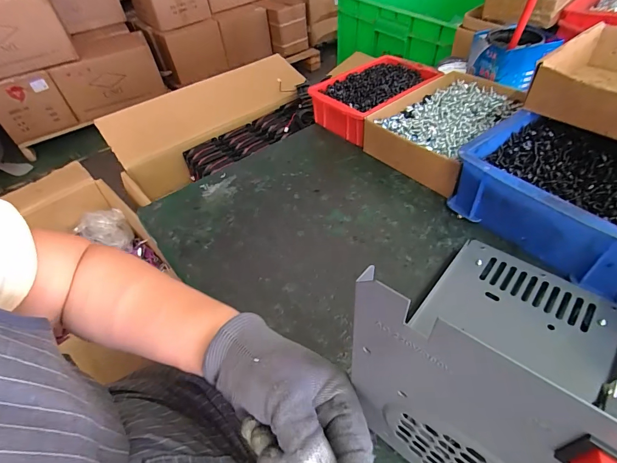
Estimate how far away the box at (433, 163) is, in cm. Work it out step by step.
Edges: (363, 149), (524, 93)
Physical size ≈ 25.6 cm
Size in pixels = √((524 - 363)² + (149 - 93)²) = 170 px
Focal length ≈ 350 px
Depth = focal length × physical size / size in pixels = 350 × 25.6 / 170 = 52.7 cm
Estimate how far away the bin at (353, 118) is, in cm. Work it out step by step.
Edges: (315, 122), (442, 73)
Physical size ≈ 23.1 cm
Size in pixels = √((442 - 315)² + (122 - 73)²) = 136 px
Depth = focal length × physical size / size in pixels = 350 × 23.1 / 136 = 59.4 cm
